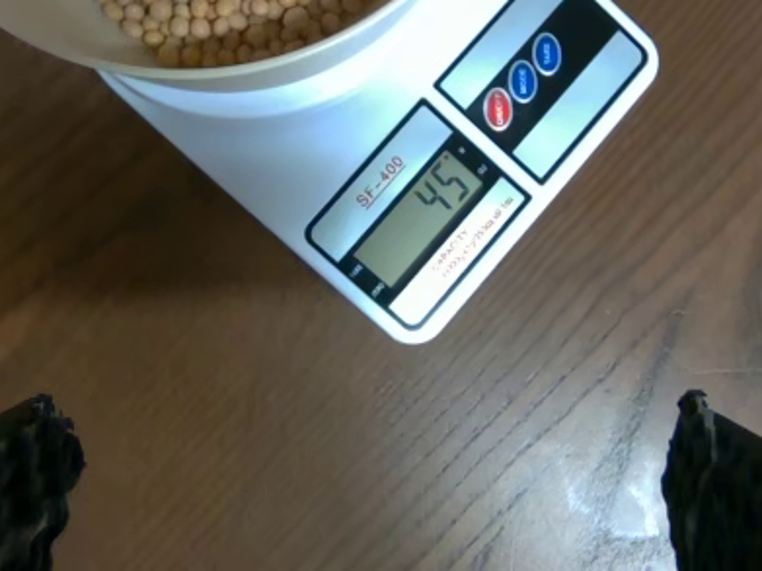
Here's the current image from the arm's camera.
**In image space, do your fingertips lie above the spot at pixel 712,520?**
Yes.

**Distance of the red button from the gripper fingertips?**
The gap from the gripper tips to the red button is around 173 mm.

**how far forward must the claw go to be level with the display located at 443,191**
Depth-wise, along the approach, the display located at 443,191 lies in front of the fingers by 148 mm.

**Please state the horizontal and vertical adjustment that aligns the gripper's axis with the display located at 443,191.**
The in-plane displacement from the gripper axis to the display located at 443,191 amounts to 25 mm to the right and 23 mm down.

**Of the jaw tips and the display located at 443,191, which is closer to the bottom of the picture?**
The jaw tips are nearer the bottom of the picture than the display located at 443,191.

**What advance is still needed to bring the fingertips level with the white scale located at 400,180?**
The forward distance from the fingertips along the approach axis to the white scale is 148 mm.

